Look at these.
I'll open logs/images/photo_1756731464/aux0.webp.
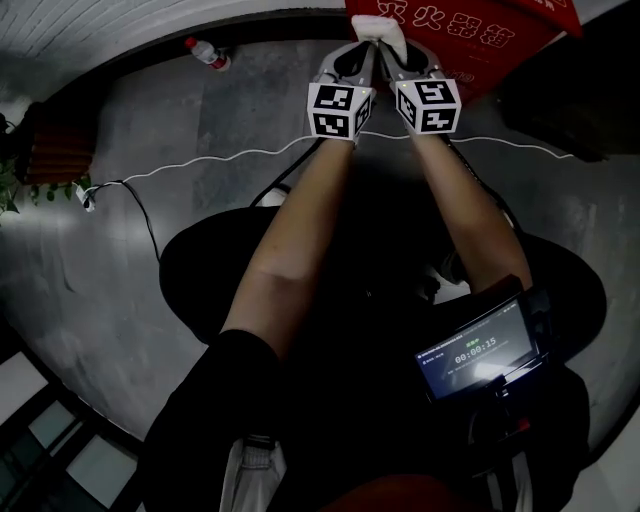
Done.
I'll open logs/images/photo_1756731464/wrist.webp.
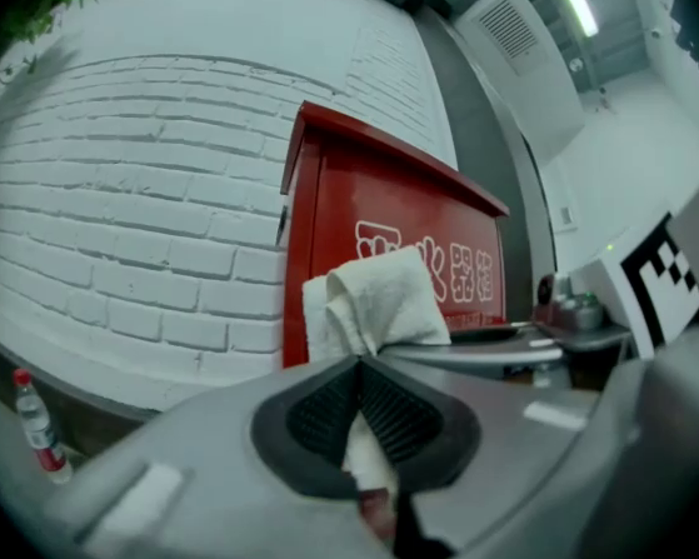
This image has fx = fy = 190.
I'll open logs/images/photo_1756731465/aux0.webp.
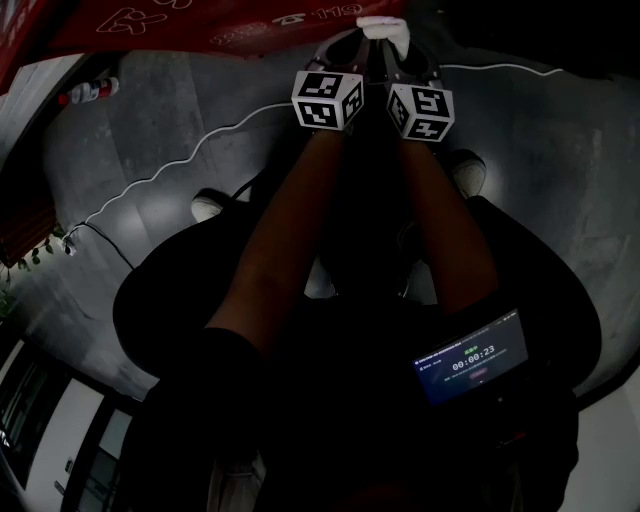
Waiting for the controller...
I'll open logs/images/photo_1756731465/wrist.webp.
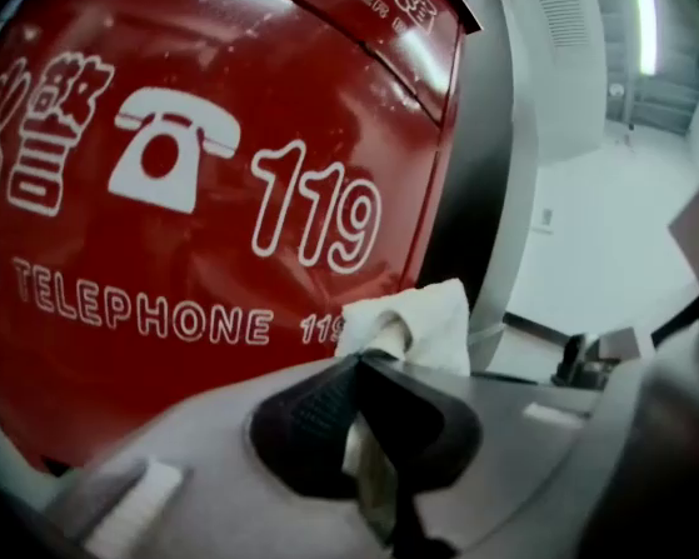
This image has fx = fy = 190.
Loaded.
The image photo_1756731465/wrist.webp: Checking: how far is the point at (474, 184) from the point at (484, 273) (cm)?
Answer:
~15.8 cm
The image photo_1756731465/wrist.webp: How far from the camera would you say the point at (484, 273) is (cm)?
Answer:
~26.7 cm
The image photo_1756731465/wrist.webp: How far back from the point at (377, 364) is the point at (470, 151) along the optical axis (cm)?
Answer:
~17.9 cm
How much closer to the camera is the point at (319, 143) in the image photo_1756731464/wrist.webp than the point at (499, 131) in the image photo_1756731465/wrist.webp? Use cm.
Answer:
9.1 cm
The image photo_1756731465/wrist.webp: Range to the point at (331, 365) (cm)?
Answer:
~10.0 cm
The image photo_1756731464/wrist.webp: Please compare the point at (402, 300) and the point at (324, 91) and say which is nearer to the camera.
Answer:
the point at (402, 300)
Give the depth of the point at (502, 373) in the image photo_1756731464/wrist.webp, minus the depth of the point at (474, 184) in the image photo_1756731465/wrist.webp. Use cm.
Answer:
-20.2 cm
